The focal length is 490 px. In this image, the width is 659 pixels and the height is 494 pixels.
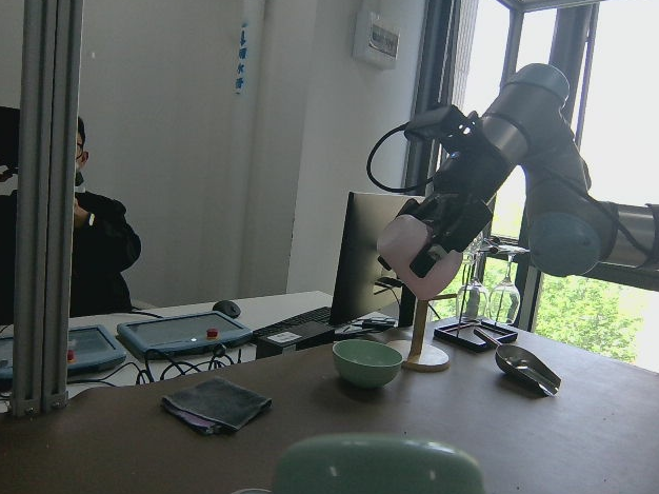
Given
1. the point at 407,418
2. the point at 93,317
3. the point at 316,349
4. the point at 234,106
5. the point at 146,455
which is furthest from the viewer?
the point at 234,106

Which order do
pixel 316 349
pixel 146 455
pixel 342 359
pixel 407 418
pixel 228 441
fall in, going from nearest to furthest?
pixel 146 455
pixel 228 441
pixel 407 418
pixel 342 359
pixel 316 349

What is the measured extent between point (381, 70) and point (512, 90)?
7.651ft

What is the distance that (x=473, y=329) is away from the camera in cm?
129.2

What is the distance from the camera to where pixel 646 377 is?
3.713 feet

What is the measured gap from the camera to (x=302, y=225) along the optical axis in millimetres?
2576

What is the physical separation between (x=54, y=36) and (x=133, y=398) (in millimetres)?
514

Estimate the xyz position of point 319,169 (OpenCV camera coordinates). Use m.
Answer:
(-0.053, -0.410, 2.579)

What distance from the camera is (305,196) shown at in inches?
100.44

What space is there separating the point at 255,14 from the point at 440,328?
200.1 centimetres

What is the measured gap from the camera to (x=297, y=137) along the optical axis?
8.076 feet

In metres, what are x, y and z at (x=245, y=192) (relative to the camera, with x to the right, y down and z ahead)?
(-0.456, -0.299, 2.677)

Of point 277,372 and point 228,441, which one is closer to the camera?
point 228,441

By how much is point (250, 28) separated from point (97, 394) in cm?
223.2

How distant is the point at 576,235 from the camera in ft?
1.788

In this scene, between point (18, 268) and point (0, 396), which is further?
point (0, 396)

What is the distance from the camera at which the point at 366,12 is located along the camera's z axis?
2554 millimetres

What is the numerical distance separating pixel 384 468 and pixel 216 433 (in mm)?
633

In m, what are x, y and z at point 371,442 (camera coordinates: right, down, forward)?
(0.010, 0.046, 0.114)

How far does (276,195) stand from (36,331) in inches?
76.90

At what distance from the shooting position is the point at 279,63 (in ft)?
8.194

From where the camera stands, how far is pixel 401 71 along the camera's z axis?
290.0cm
